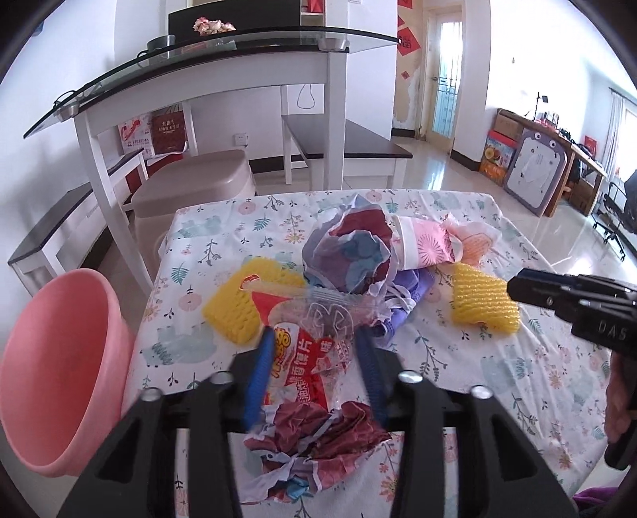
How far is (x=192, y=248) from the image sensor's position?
9.98 inches

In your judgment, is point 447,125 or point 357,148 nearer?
point 357,148

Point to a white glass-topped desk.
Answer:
(223, 68)

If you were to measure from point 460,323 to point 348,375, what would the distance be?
0.112m

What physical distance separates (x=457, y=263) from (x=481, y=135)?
2.460 meters

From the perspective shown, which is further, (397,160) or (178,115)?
(178,115)

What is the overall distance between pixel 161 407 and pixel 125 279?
48.64 inches

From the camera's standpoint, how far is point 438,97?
88.37 inches

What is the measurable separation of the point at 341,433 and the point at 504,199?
2.306 metres

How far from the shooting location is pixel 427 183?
1656 mm

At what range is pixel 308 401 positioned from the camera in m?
0.122

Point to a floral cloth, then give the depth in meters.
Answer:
[458, 351], 0.168 meters

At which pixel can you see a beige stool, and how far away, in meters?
[191, 187], 0.424 meters

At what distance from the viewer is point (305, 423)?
0.111 meters

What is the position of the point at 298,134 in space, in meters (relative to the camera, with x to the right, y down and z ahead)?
(-0.064, -0.485, 0.777)

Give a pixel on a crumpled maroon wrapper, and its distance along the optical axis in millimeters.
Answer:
(319, 438), 105 millimeters

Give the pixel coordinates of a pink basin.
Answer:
[60, 375]

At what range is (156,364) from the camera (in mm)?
151

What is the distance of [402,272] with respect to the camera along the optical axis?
0.190m

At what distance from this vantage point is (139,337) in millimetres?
161

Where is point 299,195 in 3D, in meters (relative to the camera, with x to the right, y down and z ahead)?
(-0.023, -0.099, 0.316)

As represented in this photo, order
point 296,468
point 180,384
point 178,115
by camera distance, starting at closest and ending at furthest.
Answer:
point 296,468 < point 180,384 < point 178,115
